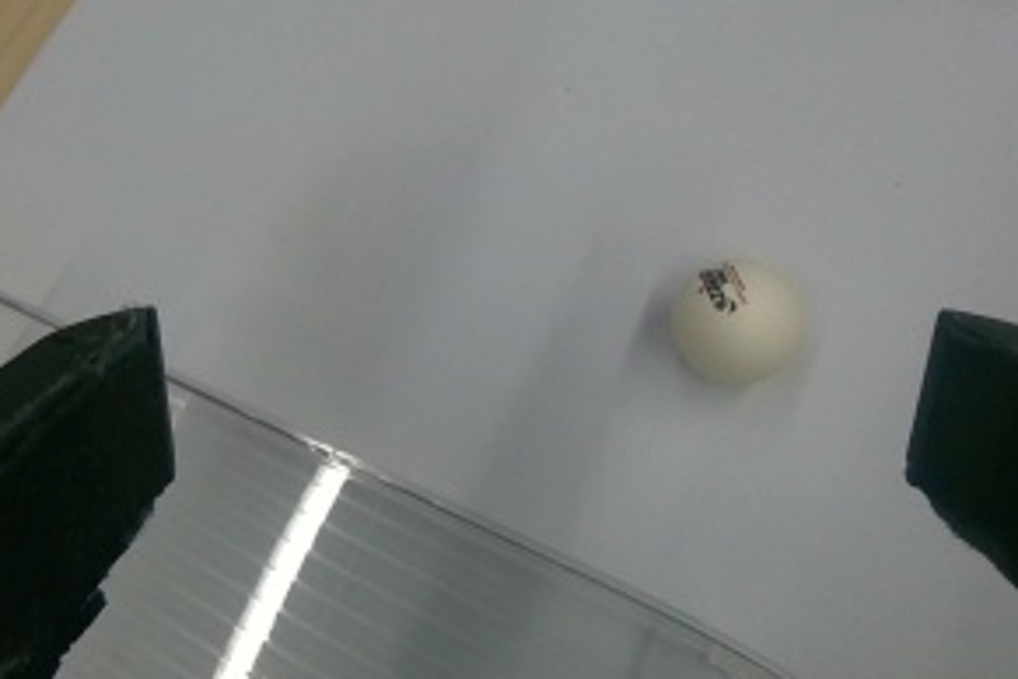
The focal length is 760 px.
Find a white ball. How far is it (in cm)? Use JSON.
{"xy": [736, 309], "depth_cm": 22.9}
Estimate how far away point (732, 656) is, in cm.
23.5
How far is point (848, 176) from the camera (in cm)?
27.9
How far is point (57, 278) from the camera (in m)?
0.32
